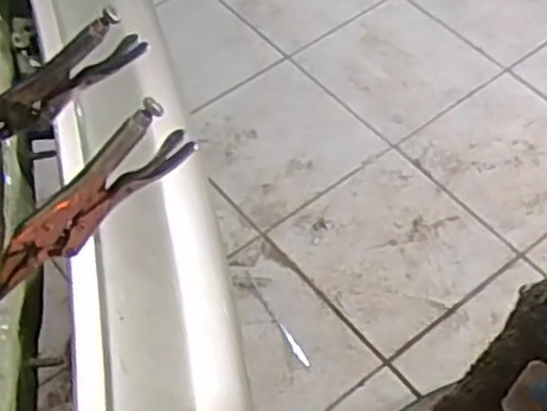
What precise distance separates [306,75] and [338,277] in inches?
20.23

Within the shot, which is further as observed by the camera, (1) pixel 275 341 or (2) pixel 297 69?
(2) pixel 297 69

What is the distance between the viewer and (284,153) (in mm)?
1481

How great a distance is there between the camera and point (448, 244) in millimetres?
1338

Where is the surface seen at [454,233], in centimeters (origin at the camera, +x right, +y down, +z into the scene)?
(31.6, 5.0, 135.4)

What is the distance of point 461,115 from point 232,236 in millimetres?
525

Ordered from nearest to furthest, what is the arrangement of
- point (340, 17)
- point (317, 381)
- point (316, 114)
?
point (317, 381) < point (316, 114) < point (340, 17)

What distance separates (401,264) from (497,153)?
12.84 inches

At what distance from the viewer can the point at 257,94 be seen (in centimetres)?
159.1

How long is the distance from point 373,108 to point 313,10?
37.6 cm

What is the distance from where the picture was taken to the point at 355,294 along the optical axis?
1275mm

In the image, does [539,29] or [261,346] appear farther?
[539,29]

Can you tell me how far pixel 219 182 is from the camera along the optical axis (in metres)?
1.435

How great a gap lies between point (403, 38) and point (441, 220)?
0.498 m

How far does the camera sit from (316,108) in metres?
1.545

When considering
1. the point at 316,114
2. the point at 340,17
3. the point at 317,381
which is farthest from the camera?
the point at 340,17

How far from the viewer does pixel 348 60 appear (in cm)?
166.0

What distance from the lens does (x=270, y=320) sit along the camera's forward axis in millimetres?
1257

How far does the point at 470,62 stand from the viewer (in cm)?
160.1

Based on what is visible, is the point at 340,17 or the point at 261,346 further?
the point at 340,17

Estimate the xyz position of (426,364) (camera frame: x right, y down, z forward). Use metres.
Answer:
(0.236, 0.245, 1.188)

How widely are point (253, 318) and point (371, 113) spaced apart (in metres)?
0.516

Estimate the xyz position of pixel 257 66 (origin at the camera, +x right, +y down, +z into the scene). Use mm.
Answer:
(-34, -298, 1666)
